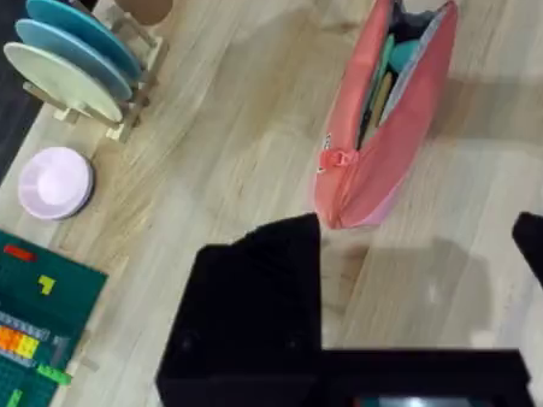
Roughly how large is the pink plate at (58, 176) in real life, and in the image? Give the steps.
True size ≈ 7.8 cm
Edge pixels: (28, 211), (82, 157)
Size in the image = √((82 − 28)² + (211 − 157)²) = 76 px
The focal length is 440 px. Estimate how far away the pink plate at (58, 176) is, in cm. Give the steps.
Depth = focal length × true size ÷ size in the image = 440 × 7.8 ÷ 76 = 45.2 cm
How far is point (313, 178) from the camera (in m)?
0.456
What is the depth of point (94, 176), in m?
0.480
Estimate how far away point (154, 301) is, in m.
0.445
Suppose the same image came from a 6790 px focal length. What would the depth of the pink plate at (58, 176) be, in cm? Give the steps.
Depth = focal length × true size ÷ size in the image = 6790 × 7.8 ÷ 76 = 696.9 cm
